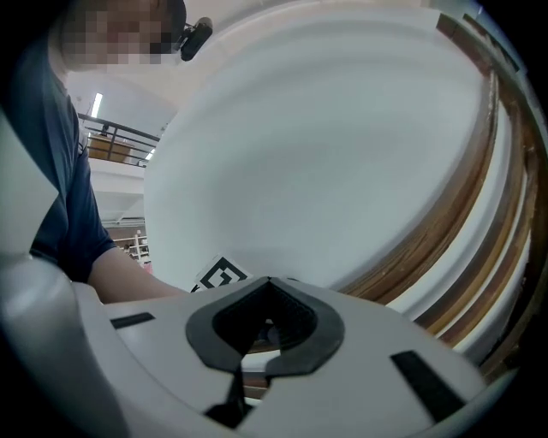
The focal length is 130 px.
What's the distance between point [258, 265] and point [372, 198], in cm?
~33 cm
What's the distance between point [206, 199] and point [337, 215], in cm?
~40 cm
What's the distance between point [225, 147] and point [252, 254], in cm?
~35 cm
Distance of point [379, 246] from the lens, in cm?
~23 cm
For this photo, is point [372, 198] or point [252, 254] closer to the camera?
Point [372, 198]
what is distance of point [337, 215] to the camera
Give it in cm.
~27 cm
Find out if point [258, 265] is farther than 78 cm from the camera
No
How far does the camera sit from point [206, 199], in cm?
~41 cm
